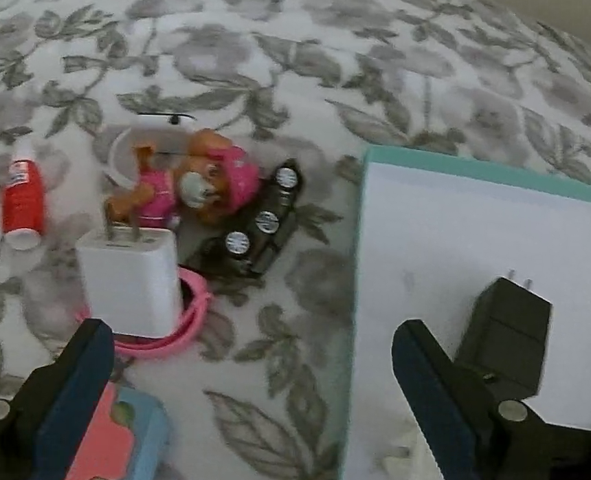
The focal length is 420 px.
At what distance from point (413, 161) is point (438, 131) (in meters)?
0.061

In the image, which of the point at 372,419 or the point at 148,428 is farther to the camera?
the point at 372,419

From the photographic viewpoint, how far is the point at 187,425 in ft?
0.581

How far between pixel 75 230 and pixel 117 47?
0.518 feet

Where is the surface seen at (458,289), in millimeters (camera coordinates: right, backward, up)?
(89, -217, -28)

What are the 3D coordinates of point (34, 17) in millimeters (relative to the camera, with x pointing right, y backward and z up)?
(-238, -297, 205)

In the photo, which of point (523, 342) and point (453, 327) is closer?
point (523, 342)

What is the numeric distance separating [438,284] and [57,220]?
21.4 centimetres

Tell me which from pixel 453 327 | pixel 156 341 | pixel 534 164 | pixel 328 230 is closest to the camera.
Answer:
pixel 156 341

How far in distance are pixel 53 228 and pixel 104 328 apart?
14.5 centimetres

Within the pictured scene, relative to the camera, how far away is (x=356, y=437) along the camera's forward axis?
0.180 m

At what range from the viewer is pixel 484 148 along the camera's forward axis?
26.5cm

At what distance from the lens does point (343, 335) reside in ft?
0.669

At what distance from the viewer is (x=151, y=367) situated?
0.187 m

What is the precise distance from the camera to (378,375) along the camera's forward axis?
19.4 centimetres

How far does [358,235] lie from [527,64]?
0.269 m

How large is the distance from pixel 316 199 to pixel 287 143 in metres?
0.042

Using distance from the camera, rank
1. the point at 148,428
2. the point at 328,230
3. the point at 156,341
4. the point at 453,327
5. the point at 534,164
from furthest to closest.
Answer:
the point at 534,164
the point at 328,230
the point at 453,327
the point at 156,341
the point at 148,428

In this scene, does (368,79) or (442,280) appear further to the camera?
(368,79)

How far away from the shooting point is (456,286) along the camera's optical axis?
8.57 inches

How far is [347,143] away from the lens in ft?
0.831

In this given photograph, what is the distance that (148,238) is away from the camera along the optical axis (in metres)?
0.170

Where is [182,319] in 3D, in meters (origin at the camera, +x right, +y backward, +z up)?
(-0.050, -0.184, -0.036)
